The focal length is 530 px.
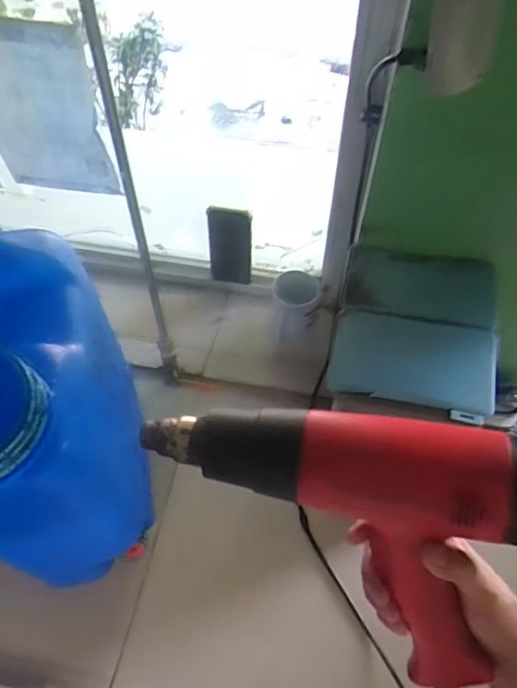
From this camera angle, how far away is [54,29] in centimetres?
70.7

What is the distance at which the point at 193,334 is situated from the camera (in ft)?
3.12

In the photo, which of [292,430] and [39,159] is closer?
[292,430]

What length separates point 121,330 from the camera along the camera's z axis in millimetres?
979

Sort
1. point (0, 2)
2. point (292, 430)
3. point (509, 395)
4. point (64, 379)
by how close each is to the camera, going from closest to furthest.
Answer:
point (292, 430), point (64, 379), point (0, 2), point (509, 395)

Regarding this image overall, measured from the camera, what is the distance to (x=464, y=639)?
37.5 cm

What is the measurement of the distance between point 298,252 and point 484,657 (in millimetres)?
697

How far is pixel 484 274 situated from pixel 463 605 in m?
0.42

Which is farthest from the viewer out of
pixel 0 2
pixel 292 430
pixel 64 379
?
pixel 0 2

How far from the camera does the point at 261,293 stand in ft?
3.19

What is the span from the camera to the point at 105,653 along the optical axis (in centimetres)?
70.8

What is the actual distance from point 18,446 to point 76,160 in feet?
1.96

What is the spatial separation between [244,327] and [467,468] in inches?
25.68

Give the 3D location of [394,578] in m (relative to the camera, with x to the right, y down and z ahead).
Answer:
(0.095, 0.164, 0.372)

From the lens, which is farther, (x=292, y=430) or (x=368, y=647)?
(x=368, y=647)

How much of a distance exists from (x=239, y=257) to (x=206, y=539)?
475 millimetres

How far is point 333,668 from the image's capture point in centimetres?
68.6

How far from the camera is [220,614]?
72.8cm

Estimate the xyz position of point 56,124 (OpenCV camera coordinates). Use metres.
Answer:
(-0.305, -0.333, 0.808)

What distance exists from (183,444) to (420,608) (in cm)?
20.0

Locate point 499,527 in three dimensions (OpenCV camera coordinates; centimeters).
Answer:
(14.5, 11.1, 32.1)

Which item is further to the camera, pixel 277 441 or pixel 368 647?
pixel 368 647

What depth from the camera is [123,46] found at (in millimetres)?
2272
